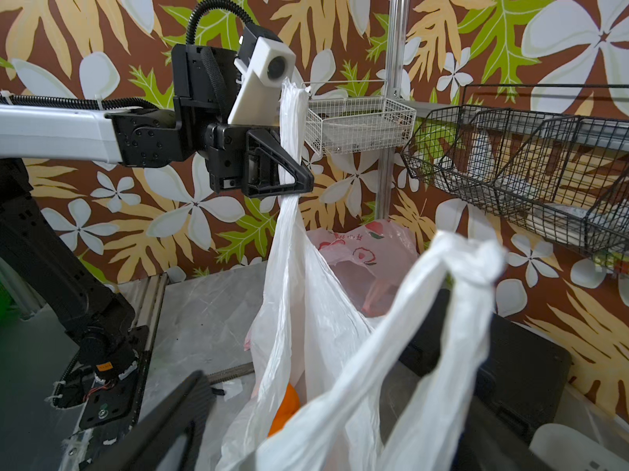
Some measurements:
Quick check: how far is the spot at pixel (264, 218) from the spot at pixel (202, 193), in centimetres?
The distance is about 19.1 centimetres.

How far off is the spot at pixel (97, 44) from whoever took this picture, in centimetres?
It's 53.6 centimetres away.

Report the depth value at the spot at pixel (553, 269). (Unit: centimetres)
47.4 centimetres.

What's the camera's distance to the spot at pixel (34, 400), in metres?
Approximately 0.488 metres.

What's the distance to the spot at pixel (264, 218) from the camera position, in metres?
The depth is 0.832 metres.

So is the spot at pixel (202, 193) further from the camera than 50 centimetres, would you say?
Yes

